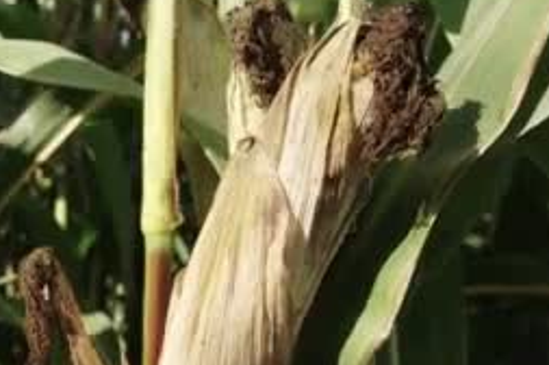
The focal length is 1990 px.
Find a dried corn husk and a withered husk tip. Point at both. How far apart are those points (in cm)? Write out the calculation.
Dried corn husk: pixel (274, 248), depth ≈ 82.0 cm
Withered husk tip: pixel (398, 81), depth ≈ 81.4 cm
Difference in the image plane ≈ 8.5 cm
Depth difference = 82.0 - 81.4 = 0.6 cm
Total distance = sqrt(difference in the image plane^2 + depth difference^2) = sqrt(8.5^2 + 0.6^2) = 8.5 cm
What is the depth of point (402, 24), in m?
0.814
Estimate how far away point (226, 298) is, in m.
0.818
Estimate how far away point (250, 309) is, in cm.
81.7
